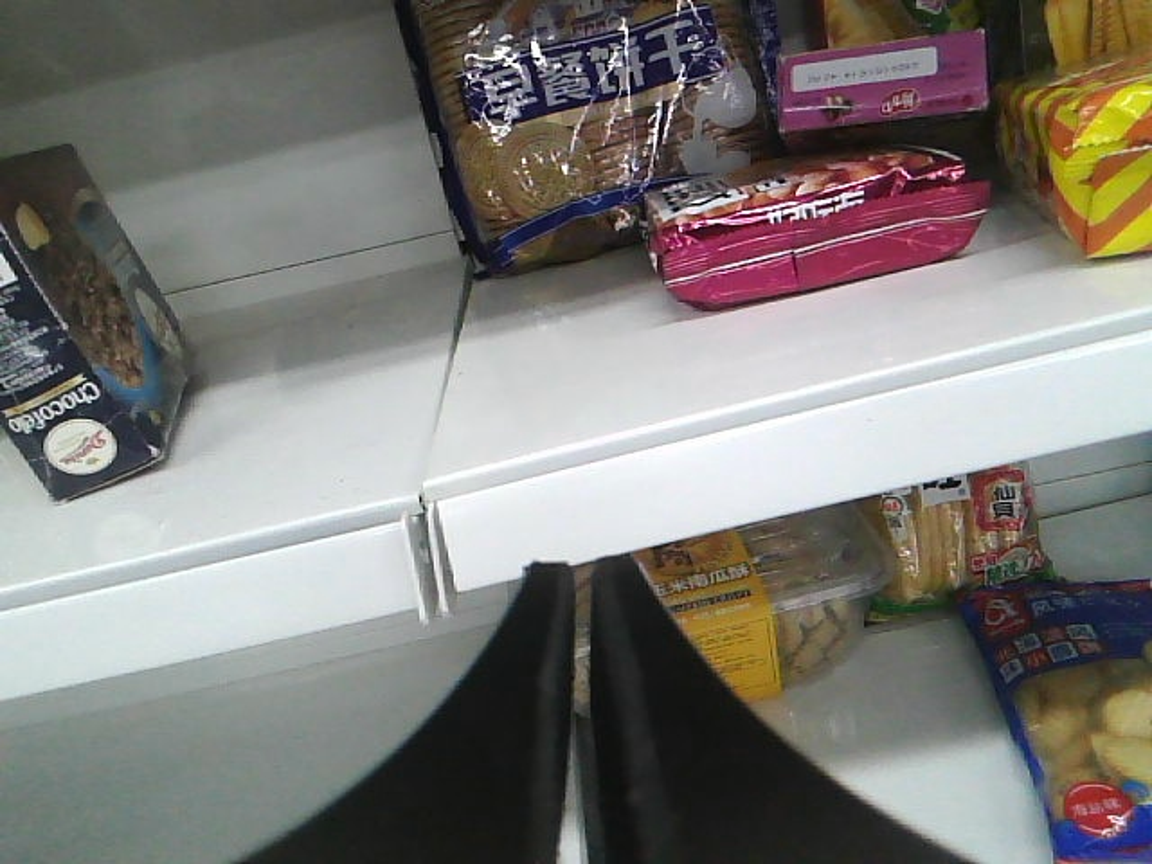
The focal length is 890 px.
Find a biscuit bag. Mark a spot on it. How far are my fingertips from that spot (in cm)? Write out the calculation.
Where the fingertips would meet: pixel (576, 627), depth ≈ 12.0 cm
Biscuit bag: pixel (566, 107), depth ≈ 47.3 cm
Ahead = object depth - fingertip depth = 47.3 - 12.0 = 35.3 cm
Right of the fingertips ≈ -0.5 cm
Down from the fingertips ≈ -18.8 cm
Distance = √(ahead² + right² + down²) = √(35.3² + (-0.5)² + (-18.8)²) = 40.0 cm
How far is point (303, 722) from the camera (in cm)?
66.3
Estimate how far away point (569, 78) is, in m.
0.47
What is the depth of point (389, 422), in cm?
34.9
